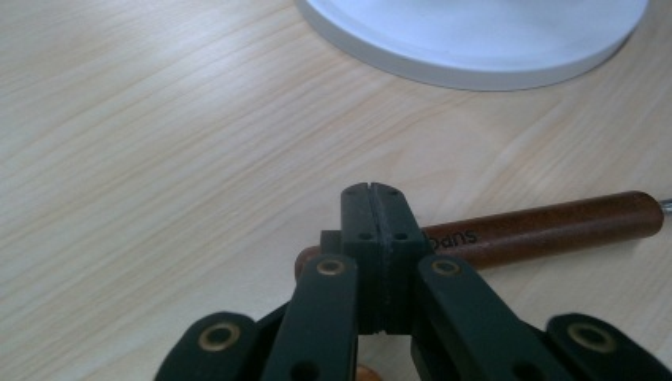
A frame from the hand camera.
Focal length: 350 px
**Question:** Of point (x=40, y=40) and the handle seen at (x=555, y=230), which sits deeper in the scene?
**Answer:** point (x=40, y=40)

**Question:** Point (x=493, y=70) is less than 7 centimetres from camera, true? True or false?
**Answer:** false

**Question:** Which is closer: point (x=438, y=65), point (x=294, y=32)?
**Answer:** point (x=438, y=65)

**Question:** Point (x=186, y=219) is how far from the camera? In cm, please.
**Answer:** 13.7

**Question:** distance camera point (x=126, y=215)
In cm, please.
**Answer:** 13.8

